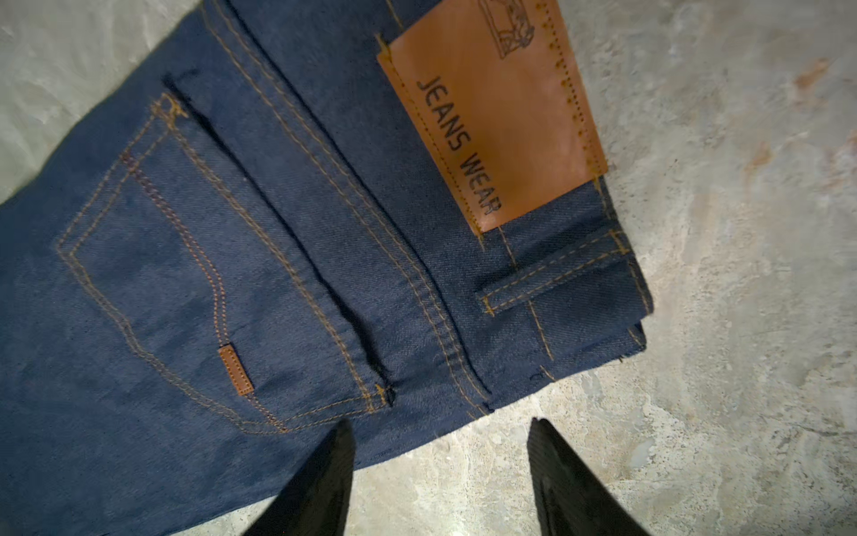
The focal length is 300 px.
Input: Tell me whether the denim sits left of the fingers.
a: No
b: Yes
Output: b
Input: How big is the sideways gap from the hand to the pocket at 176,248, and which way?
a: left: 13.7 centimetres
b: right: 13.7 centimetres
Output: a
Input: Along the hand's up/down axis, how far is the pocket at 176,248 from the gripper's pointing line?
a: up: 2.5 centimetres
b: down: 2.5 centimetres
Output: a
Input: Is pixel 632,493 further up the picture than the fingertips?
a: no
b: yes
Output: a
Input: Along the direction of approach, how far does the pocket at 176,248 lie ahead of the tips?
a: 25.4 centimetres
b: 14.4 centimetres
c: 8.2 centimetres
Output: c
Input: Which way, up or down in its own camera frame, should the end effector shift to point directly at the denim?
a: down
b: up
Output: b
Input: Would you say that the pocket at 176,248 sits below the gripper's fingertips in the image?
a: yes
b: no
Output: b
